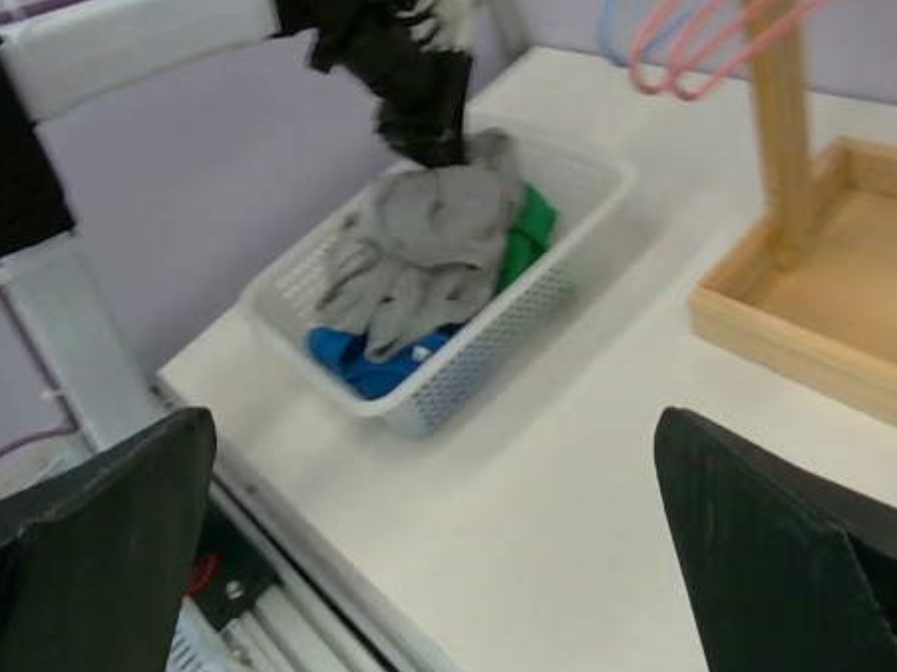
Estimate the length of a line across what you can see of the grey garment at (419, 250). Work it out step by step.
Physical size: about 21.1 cm
Edge pixels: (321, 298), (522, 202)
Apparent size = sqrt((522 - 321)^2 + (298 - 202)^2) = 223 px
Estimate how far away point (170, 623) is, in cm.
12.7
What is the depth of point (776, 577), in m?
0.097
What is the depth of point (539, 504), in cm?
63.1
